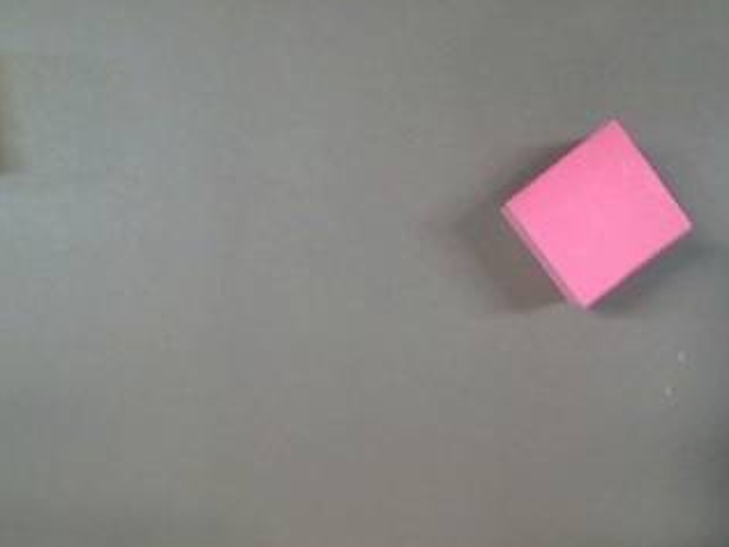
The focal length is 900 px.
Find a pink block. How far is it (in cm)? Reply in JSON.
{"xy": [598, 213], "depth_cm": 39.8}
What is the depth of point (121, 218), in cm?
47.0
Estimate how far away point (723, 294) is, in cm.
45.5
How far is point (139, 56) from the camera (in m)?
0.461
